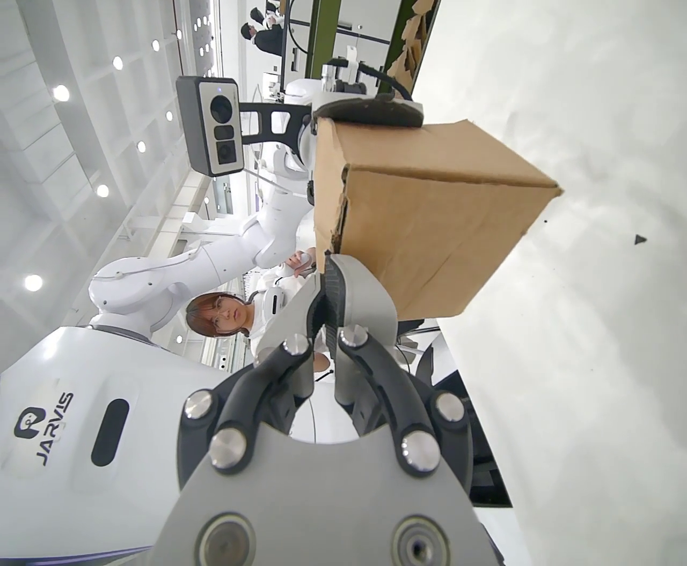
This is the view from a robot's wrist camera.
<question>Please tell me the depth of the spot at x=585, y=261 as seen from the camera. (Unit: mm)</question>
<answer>203 millimeters.</answer>
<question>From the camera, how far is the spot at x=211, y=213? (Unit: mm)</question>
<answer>5864 millimeters.</answer>
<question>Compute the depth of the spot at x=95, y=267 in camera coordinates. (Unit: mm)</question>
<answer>3915 millimeters.</answer>
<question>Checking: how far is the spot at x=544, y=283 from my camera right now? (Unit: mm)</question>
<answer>241 millimeters.</answer>
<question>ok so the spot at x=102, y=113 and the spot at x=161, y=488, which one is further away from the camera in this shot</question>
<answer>The spot at x=102, y=113.</answer>
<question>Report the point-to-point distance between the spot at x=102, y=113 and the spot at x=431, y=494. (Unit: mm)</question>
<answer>5697 millimeters.</answer>
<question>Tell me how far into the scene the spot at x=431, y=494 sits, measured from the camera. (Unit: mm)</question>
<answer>49 millimeters.</answer>
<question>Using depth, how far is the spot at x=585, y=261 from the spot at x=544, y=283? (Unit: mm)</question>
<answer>43 millimeters.</answer>
